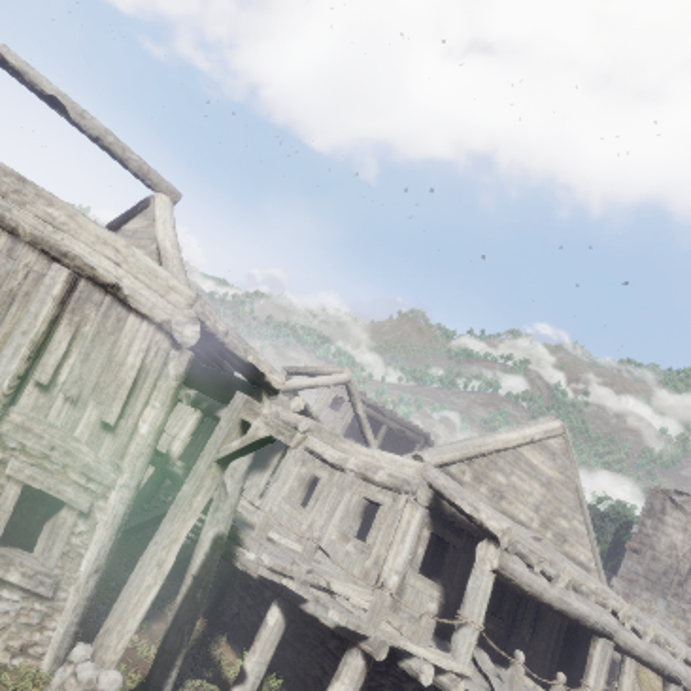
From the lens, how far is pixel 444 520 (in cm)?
1503

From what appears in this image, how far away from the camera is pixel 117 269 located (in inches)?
348

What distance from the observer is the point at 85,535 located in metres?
9.02

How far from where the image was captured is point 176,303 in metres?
9.59

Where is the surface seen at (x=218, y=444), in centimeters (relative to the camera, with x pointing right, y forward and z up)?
(-169, 783, -125)

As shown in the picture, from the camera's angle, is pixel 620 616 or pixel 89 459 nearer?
pixel 89 459

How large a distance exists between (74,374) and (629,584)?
28.6 meters

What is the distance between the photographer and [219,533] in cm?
1058

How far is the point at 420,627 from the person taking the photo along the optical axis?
442 inches

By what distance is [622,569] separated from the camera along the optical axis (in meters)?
30.6

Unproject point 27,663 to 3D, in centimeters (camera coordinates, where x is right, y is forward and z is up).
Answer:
(-459, 865, -452)

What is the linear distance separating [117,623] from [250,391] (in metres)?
4.62

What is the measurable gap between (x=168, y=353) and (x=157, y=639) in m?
6.85

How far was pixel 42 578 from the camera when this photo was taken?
8581mm

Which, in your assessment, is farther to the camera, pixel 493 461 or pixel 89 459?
pixel 493 461

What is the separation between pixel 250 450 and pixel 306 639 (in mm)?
8302

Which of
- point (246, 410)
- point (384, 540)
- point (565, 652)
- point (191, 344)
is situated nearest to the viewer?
point (246, 410)

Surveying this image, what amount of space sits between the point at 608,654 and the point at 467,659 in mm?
4747

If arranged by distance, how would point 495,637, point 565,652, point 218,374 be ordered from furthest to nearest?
1. point 565,652
2. point 495,637
3. point 218,374

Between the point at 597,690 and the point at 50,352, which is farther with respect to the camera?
the point at 597,690

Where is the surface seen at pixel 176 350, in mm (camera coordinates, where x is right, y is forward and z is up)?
(-2803, 9657, -58)

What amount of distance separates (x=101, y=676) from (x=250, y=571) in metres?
5.69

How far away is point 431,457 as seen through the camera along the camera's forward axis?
1486cm
